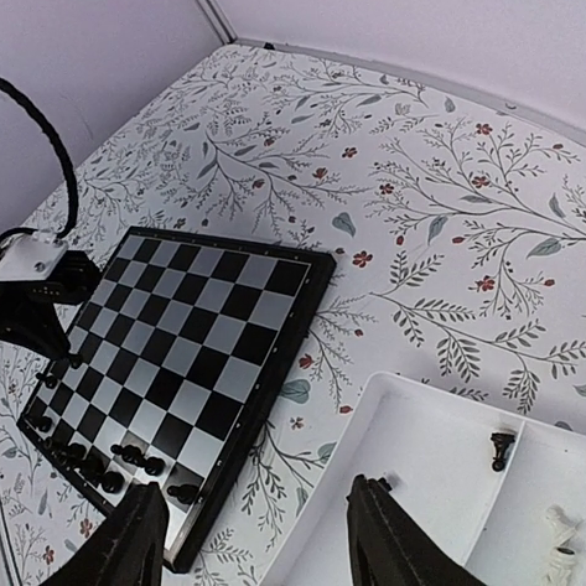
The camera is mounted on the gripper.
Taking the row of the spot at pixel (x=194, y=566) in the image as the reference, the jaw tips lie above it.
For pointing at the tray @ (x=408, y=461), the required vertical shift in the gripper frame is down.
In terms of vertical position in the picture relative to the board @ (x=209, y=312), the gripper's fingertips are further down.
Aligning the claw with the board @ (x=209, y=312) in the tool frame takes 3.4 cm left and 9.3 cm down.
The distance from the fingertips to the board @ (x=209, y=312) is 28.4 cm.
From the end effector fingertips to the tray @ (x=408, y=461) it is 19.4 cm.
